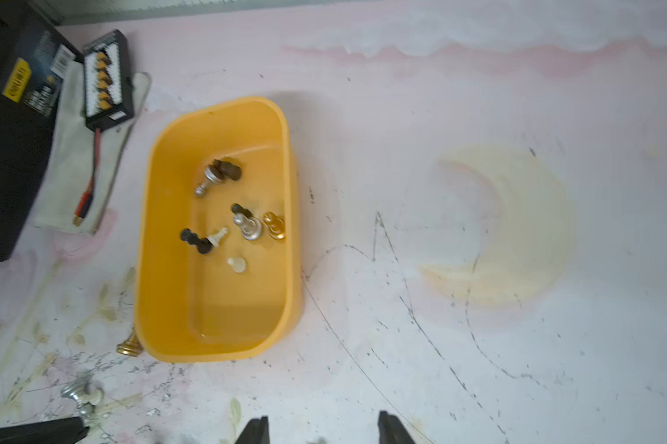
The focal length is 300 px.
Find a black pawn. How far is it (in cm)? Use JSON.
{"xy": [187, 235], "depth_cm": 32.1}
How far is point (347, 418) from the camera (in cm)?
28.1
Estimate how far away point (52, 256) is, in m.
0.428
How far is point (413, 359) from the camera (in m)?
0.277
